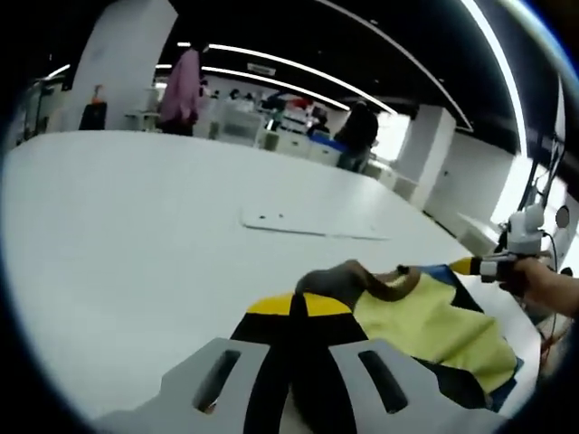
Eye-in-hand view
The surface at (323, 141) appears at a camera distance of 2.45 m.
From the viewpoint of this photo, the surface at (228, 127) is 1.82 m away.
From the viewpoint, the surface at (318, 126) is farther than the surface at (371, 287) by approximately 4.42 m.
Comparing how far the surface at (308, 114) and the surface at (383, 318) are from the camera, the farther is the surface at (308, 114).
As the crow flies, the surface at (318, 126) to the surface at (420, 150) is 2.59 m.
The surface at (420, 150) is at a depth of 3.50 m.
